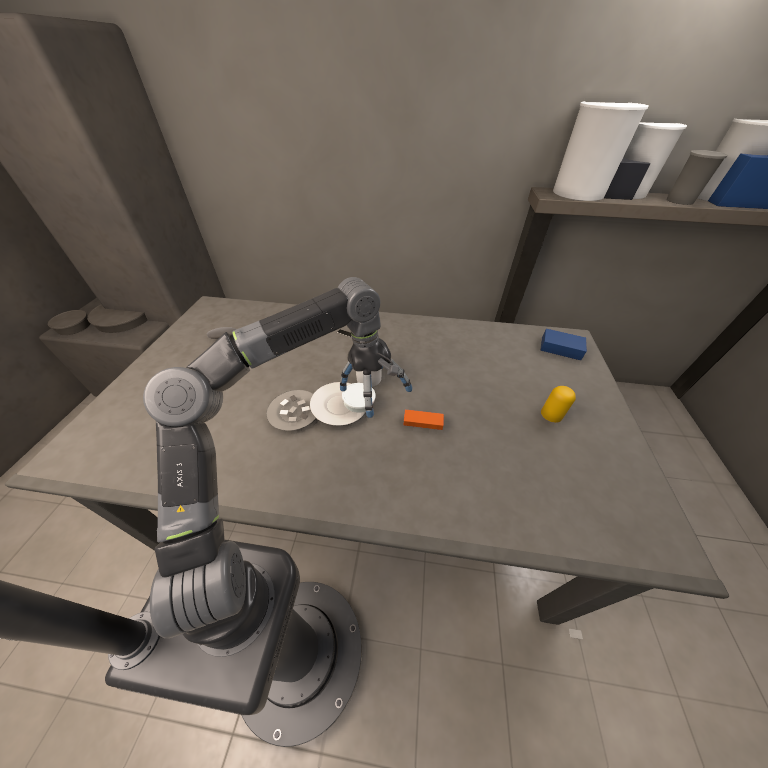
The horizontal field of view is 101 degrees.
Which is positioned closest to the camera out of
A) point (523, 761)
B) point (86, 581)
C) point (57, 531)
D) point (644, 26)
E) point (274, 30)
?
point (523, 761)

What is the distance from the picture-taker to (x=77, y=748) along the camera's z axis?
1078 millimetres

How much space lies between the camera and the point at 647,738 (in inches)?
43.67

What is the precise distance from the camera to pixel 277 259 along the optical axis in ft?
6.702

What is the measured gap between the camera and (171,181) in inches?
67.92

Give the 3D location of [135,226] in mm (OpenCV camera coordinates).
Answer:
(-1213, -769, 1544)

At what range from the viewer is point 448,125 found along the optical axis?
57.22 inches

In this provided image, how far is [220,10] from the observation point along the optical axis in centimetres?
129.8

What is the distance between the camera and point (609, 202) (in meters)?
1.412

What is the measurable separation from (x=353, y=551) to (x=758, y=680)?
1.650 metres

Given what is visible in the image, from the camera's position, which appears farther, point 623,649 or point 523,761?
point 623,649

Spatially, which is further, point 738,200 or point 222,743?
point 738,200

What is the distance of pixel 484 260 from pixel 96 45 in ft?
6.438

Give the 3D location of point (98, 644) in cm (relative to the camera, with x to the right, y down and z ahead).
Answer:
(-47.1, 43.0, 52.2)

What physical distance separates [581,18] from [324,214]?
1307 mm

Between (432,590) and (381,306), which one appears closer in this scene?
(432,590)

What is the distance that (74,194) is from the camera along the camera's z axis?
1.448 metres

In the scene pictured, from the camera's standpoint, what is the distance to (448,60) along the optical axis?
1.307 meters

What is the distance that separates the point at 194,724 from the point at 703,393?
10.239 feet

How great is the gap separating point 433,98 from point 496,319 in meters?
1.197

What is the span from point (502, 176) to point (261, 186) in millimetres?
1277

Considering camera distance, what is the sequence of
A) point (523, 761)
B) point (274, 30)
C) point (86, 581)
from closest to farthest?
point (523, 761)
point (274, 30)
point (86, 581)

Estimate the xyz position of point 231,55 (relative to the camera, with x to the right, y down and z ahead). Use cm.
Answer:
(-66.9, -144.2, 138.9)
